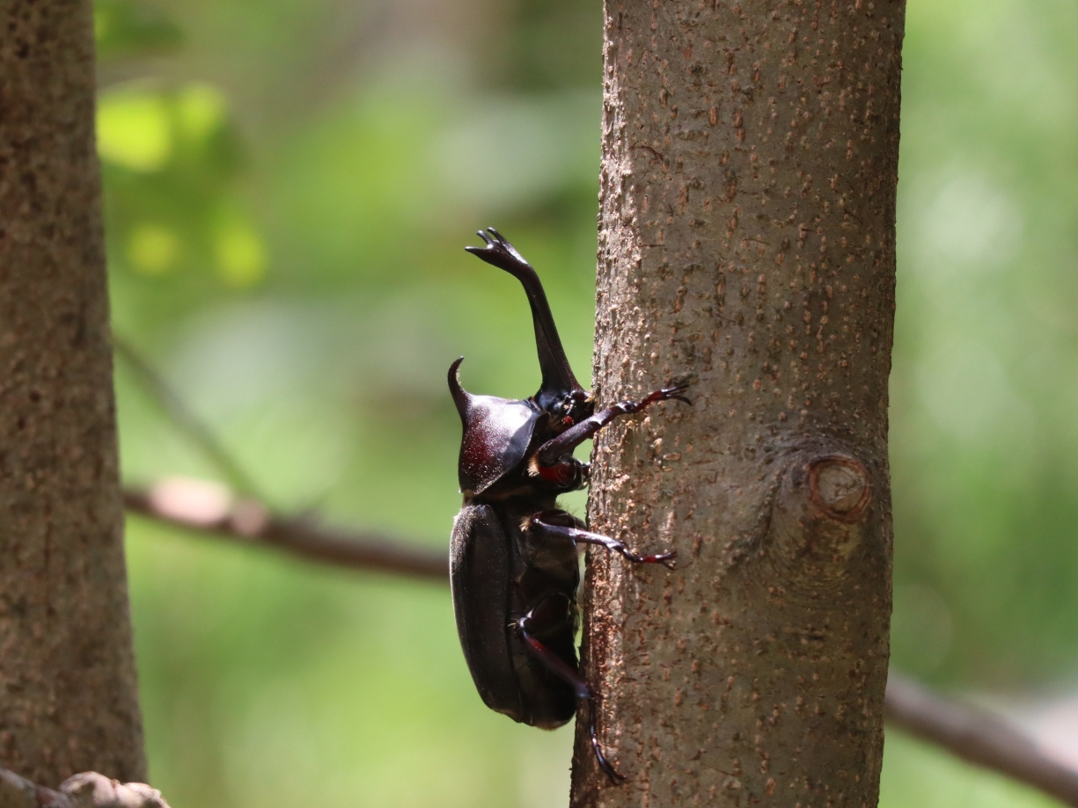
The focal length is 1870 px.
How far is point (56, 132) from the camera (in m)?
0.232
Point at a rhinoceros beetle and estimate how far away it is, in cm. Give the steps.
Position in the image: (527, 527)
Edges: (527, 264), (532, 724)
Apparent size = sqrt((532 - 527)^2 + (724 - 264)^2) = 460 px
Physical size ≈ 6.6 cm
Depth = focal length * physical size / apparent size = 1870 * 6.6 / 460 = 26.8 cm
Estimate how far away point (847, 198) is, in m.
0.201
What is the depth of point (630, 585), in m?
0.205
